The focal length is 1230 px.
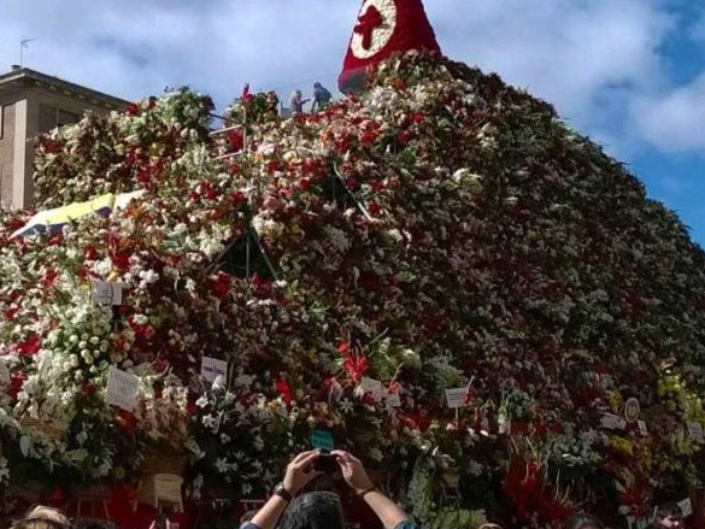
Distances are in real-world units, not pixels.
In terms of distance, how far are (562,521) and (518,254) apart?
6296mm

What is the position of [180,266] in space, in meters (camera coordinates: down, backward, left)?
(0.02, -12.25, 1.73)

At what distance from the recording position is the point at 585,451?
15.6 m

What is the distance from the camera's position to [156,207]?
14.5 meters

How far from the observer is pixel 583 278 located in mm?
20405

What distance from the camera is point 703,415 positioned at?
1900cm

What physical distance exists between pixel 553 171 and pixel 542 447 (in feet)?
28.3

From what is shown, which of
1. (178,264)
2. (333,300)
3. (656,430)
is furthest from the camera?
(656,430)

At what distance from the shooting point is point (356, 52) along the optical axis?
24.9 meters

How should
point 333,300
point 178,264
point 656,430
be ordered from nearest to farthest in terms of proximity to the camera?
point 178,264 → point 333,300 → point 656,430

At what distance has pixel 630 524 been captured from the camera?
15.6m

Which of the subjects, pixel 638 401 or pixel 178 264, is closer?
pixel 178 264

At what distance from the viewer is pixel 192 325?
12.0 metres

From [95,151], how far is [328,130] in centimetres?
535

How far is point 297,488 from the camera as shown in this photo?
467 cm

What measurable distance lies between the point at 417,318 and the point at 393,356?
1552 mm

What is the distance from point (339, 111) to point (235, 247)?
600 cm

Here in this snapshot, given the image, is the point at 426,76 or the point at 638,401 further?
the point at 426,76

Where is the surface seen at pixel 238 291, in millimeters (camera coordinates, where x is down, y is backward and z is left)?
(283, -13069, 1226)

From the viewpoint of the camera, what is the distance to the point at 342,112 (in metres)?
19.9

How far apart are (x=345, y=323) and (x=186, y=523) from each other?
396 centimetres

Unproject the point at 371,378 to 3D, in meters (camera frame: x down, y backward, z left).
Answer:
(1.21, -13.04, -0.20)
